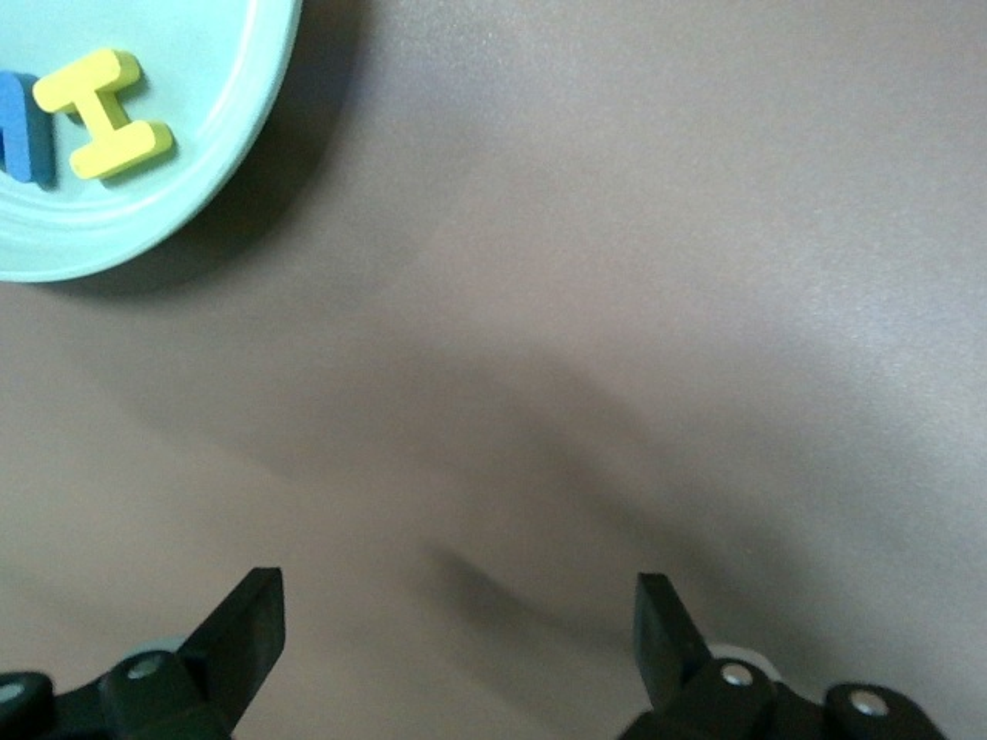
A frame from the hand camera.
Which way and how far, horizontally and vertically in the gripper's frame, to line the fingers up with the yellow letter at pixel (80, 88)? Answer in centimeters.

Left by 11.2 cm, up by 14.5 cm.

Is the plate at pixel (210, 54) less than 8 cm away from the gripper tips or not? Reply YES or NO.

NO.

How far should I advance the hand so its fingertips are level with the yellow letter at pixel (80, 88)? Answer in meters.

Approximately 0.021 m.

